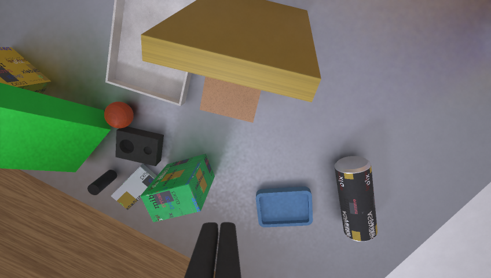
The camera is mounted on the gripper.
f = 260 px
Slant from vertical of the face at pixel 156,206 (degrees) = 90 deg
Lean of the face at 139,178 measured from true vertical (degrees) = 90 deg
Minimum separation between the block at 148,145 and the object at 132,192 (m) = 0.013 m
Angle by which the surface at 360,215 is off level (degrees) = 7 deg
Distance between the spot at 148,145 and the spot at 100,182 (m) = 0.104 m
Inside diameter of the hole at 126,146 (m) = 0.025 m
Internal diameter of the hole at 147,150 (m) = 0.014 m
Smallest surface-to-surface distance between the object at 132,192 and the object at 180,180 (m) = 0.024 m
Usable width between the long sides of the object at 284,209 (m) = 0.058 m
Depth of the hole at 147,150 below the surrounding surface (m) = 0.005 m
